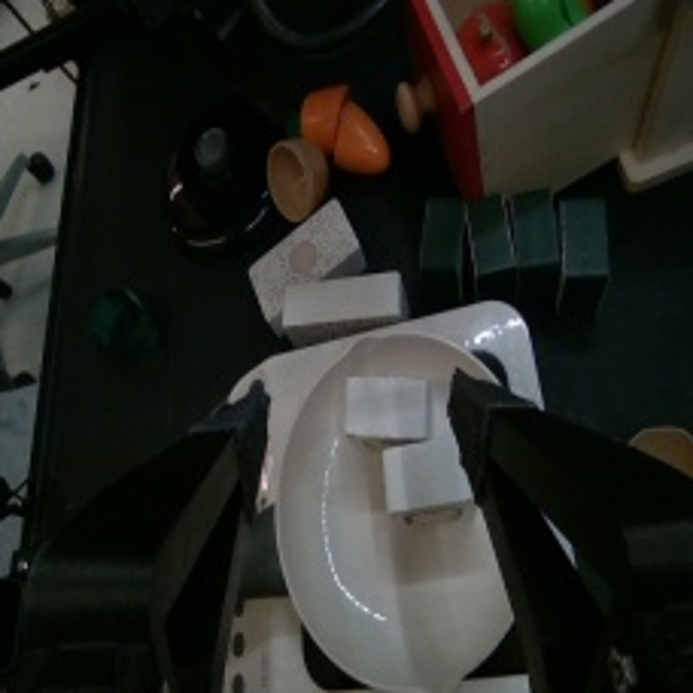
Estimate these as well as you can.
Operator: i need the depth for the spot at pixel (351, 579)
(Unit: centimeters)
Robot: 28.2 cm
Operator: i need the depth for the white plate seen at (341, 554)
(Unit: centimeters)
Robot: 28.7 cm
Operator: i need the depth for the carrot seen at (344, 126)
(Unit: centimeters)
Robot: 36.4 cm
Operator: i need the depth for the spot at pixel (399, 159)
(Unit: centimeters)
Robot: 38.7 cm
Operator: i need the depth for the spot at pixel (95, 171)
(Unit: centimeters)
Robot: 48.0 cm
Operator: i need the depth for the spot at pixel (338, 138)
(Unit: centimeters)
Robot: 36.7 cm
